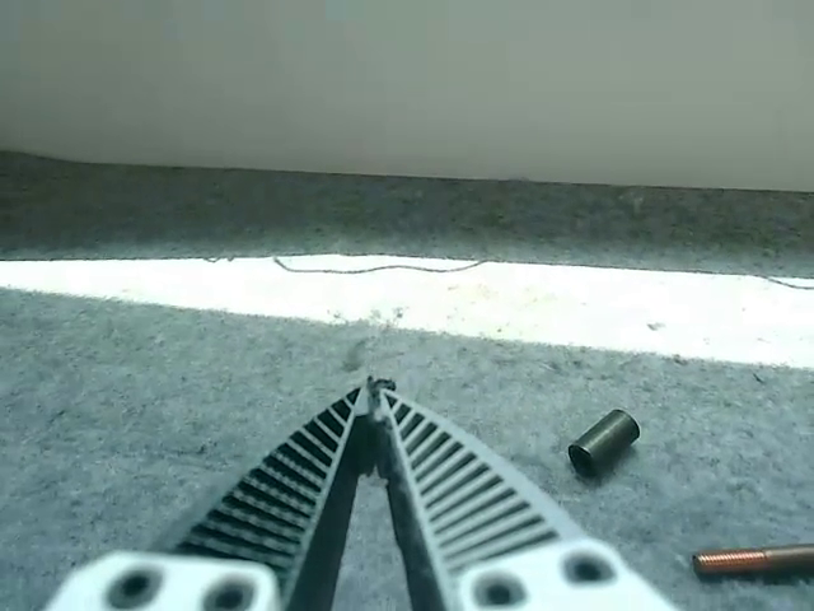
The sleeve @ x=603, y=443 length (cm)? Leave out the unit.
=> 3.9
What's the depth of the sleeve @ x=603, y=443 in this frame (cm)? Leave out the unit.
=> 27.7
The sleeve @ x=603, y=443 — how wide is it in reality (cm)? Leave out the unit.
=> 2.0
